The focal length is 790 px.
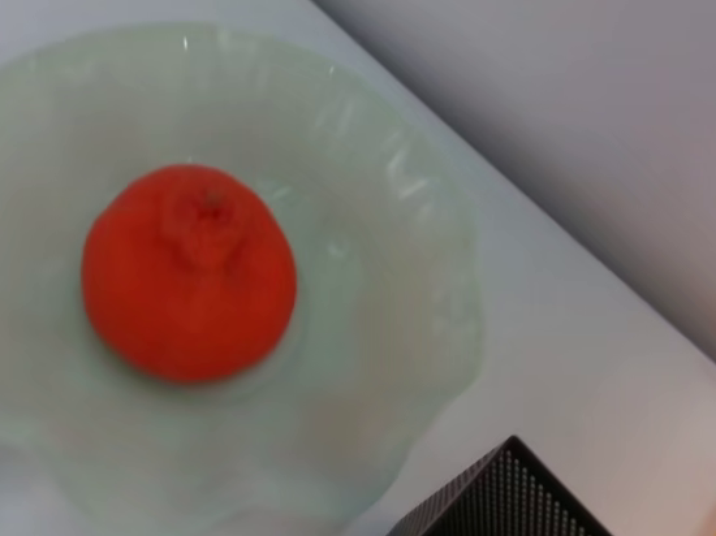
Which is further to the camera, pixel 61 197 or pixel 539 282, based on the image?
pixel 539 282

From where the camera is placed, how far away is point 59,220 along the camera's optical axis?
12.72 inches

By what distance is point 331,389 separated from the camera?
0.334 metres

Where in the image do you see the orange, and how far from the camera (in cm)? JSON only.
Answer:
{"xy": [188, 271], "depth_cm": 28.2}

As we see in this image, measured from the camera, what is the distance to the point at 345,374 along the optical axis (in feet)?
1.110

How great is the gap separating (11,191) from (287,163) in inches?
4.55

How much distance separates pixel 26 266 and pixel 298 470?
133 millimetres

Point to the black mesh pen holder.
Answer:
(500,531)

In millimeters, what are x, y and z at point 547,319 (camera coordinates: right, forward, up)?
(93, 384, -25)

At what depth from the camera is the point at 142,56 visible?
0.337 m

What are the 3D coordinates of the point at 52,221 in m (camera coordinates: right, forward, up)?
(-0.123, 0.321, 0.019)

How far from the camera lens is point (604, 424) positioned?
0.364 metres

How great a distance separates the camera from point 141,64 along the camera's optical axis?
33.7 cm

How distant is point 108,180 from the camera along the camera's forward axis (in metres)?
0.339

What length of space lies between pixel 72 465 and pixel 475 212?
222mm

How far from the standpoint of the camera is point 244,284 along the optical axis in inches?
11.63

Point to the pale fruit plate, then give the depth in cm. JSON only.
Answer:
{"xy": [421, 297], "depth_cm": 35.1}

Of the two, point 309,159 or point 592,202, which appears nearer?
point 309,159

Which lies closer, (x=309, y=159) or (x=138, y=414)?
(x=138, y=414)

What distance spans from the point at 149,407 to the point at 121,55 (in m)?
0.147
